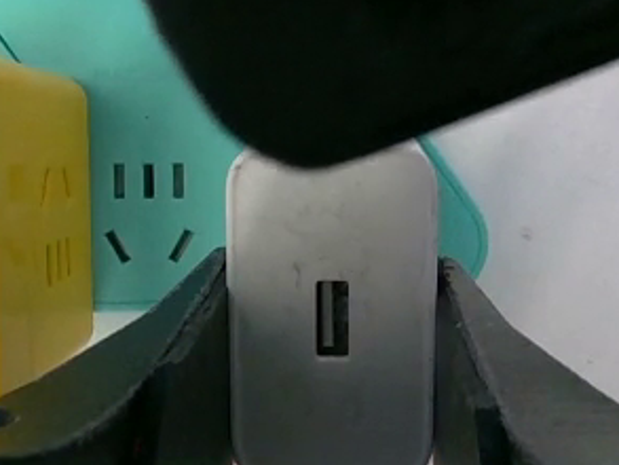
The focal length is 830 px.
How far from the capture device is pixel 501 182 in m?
0.216

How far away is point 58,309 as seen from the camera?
0.158m

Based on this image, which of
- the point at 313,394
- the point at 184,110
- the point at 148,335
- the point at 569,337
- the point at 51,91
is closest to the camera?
the point at 148,335

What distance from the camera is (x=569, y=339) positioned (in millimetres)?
211

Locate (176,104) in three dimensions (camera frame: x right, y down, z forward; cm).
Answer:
(-2.8, -2.8, 18.0)

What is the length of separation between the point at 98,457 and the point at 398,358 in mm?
65

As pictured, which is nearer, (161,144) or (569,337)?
(161,144)

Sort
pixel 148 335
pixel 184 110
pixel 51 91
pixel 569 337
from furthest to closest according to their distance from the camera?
1. pixel 569 337
2. pixel 184 110
3. pixel 51 91
4. pixel 148 335

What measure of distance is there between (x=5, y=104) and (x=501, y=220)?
13.0 centimetres

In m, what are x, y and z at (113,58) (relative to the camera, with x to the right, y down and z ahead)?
(-0.042, -0.038, 0.179)

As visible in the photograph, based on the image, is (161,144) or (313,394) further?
(161,144)

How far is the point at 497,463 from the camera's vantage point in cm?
6.2

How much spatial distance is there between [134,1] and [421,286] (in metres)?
0.096

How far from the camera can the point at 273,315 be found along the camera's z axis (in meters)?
0.127

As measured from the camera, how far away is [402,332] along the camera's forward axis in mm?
126

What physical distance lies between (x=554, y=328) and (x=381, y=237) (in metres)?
0.104

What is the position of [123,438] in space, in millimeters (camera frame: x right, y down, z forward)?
(-17, 18, 77)

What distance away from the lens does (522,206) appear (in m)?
0.215

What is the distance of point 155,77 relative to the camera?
18.0cm

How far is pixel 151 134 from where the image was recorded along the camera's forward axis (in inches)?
7.10

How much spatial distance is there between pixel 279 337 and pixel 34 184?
52 mm

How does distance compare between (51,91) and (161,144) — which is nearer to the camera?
(51,91)

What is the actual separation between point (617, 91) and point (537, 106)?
0.077 feet
